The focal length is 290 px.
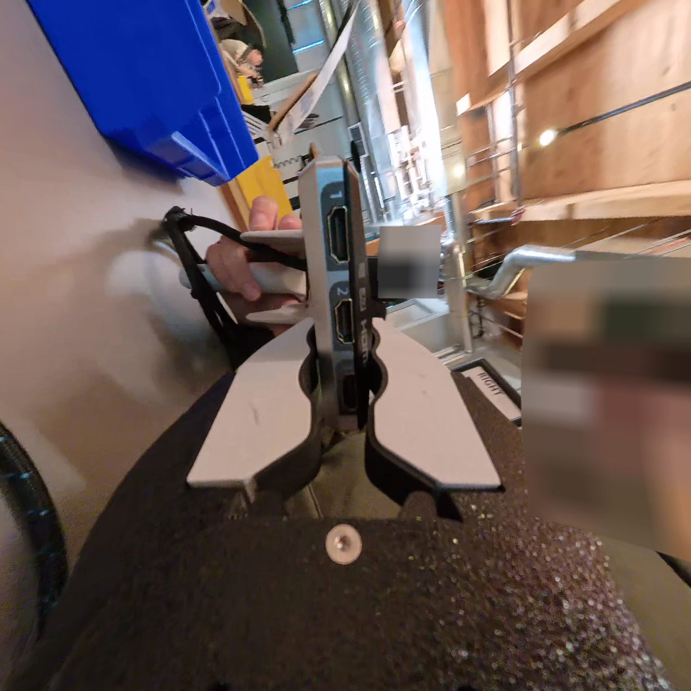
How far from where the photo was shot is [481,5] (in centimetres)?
312.4

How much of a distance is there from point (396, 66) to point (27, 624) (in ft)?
22.471

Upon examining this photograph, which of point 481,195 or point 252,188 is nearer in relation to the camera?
point 252,188

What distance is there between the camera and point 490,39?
10.343 feet

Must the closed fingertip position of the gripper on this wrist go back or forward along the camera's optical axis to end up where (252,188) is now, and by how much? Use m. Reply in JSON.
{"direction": "forward", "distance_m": 0.568}

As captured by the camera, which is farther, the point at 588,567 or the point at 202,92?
the point at 202,92

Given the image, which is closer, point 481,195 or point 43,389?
point 43,389

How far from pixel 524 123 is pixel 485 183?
86.0cm

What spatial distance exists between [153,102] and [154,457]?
0.919ft

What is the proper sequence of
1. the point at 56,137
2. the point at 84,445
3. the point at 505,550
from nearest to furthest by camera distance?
the point at 505,550
the point at 84,445
the point at 56,137

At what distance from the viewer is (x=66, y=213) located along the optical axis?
0.548ft

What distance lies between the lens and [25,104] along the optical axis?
166mm

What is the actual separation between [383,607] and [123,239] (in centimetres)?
26.4

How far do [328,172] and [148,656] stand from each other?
0.337 ft

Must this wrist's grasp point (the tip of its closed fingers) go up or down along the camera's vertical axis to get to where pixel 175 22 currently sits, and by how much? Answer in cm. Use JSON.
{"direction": "up", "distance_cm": 21.5}

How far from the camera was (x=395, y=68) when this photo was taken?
16.154 feet

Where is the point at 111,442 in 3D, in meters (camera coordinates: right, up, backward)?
(-0.114, -0.047, -0.141)

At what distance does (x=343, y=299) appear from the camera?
92mm

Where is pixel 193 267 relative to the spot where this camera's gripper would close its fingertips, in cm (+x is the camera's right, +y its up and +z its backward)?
(-11.9, 5.0, -8.5)

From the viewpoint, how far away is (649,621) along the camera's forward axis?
210 mm

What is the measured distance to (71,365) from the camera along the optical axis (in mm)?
136

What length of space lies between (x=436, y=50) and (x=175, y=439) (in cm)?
424.1

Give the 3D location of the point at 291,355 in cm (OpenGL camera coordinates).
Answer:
(-1.9, -0.4, -10.0)

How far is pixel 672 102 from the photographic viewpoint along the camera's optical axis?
193.7 cm

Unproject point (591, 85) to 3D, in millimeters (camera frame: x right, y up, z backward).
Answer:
(2003, 2117, -2361)

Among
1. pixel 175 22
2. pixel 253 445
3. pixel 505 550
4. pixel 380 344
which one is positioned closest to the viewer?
pixel 505 550

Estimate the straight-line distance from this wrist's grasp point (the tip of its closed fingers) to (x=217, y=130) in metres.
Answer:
0.411
